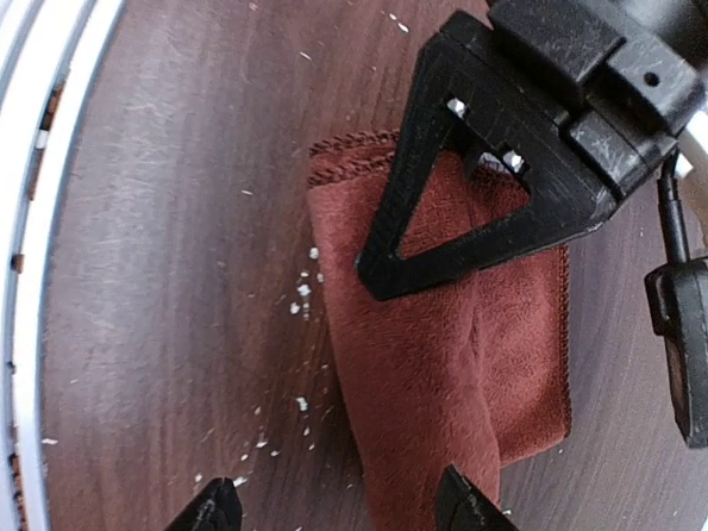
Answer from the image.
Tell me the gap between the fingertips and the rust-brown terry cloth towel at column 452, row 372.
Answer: Approximately 0.053 m.
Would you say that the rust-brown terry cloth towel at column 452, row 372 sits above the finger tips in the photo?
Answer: Yes.
